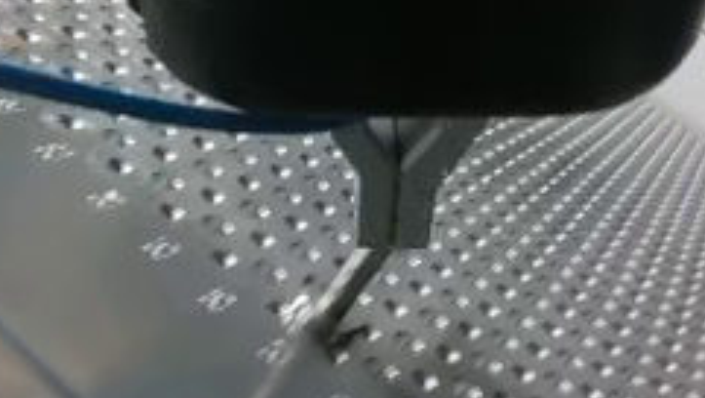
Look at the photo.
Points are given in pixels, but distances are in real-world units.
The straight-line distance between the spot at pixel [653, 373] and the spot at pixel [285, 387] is 169 mm.
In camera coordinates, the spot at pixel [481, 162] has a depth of 404 mm.
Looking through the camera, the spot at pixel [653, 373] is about 322 mm away.
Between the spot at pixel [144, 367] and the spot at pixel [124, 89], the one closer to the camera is the spot at pixel [144, 367].
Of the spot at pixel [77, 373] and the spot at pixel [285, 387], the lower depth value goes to the spot at pixel [77, 373].
